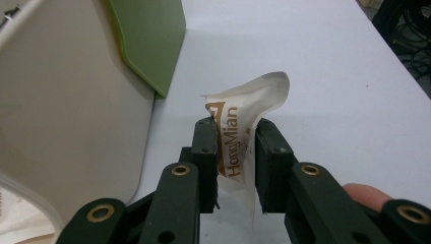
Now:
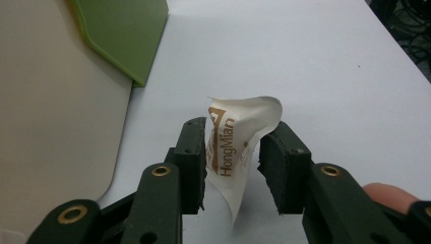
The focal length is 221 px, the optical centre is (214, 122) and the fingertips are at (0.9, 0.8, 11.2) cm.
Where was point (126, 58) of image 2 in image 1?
[152, 72]
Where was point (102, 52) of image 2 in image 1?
[135, 68]
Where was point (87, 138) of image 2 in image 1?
[121, 147]
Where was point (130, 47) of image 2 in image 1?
[156, 62]
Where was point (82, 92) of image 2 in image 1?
[118, 104]
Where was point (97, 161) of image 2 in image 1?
[127, 167]
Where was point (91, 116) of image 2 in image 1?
[124, 126]
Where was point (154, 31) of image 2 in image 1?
[174, 45]
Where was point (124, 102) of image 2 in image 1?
[147, 112]
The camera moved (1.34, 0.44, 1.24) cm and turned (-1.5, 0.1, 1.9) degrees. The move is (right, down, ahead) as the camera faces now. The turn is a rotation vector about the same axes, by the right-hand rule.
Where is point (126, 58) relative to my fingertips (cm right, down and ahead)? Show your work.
Same point in image 1: (152, 72)
Lens distortion: small
Without the rotation = (152, 72) rotated by (1.5, -0.1, -1.9) degrees = (149, 68)
Disparity in x = 149 - 126 = 23 px
Pixels from centre = 149 - 214 = -65 px
Depth = (focal length * move right - pixels from centre * move ahead) / disparity = (221 * 1.34 - (-65) * 1.24) / 23 = (296.14 - (-80.6)) / 23 = 376.74 / 23 = 16.4 cm
Right of the camera = (x - centre x) * depth / focal length = (126 - 214) * 16.4 / 221 = -6.5 cm
Down from the camera = (y - centre y) * depth / focal length = (58 - 122) * 16.4 / 221 = -4.7 cm
From the fingertips = (right, down, depth) - fingertips = (-6.5, -4.7, 16.4) - (0.9, 0.8, 11.2) = (-7.4, -5.5, 5.2) cm
If I closed now, would that point be between the fingertips? no
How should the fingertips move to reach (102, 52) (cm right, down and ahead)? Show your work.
Same point in image 1: (135, 68)
Lens distortion: small
Without the rotation = (135, 68) rotated by (1.5, -0.1, -1.9) degrees = (132, 64)
Disparity in x = 132 - 102 = 30 px
Pixels from centre = 132 - 214 = -82 px
Depth = (focal length * move right - pixels from centre * move ahead) / disparity = (221 * 1.34 - (-82) * 1.24) / 30 = (296.14 - (-101.68)) / 30 = 397.82 / 30 = 13.3 cm
Right of the camera = (x - centre x) * depth / focal length = (102 - 214) * 13.3 / 221 = -6.7 cm
Down from the camera = (y - centre y) * depth / focal length = (52 - 122) * 13.3 / 221 = -4.2 cm
From the fingertips = (right, down, depth) - fingertips = (-6.7, -4.2, 13.3) - (0.9, 0.8, 11.2) = (-7.6, -5.0, 2.1) cm
If I closed now, would that point be between the fingertips? no
